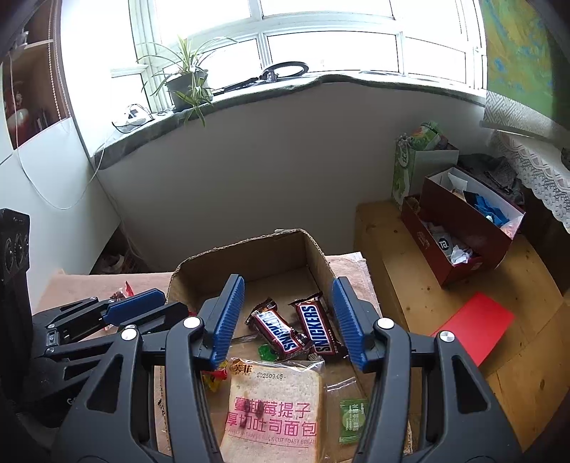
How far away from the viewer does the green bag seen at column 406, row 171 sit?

Approximately 0.611 m.

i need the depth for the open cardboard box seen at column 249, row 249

The depth is 0.258 m.

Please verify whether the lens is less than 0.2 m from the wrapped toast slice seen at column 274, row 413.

Yes

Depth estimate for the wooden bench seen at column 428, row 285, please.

Somewhere near 0.473 m.

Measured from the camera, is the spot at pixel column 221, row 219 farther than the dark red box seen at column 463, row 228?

Yes

